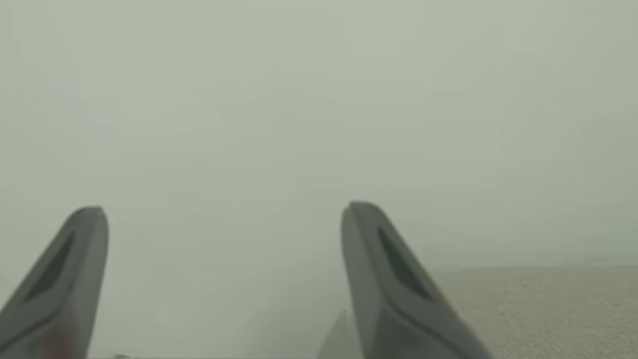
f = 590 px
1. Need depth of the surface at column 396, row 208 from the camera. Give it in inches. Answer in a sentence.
The depth of the surface at column 396, row 208 is 31.0 in.
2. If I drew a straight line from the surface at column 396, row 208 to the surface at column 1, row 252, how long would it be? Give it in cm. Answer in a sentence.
The vector from the surface at column 396, row 208 to the surface at column 1, row 252 has a length of 54.2 cm.
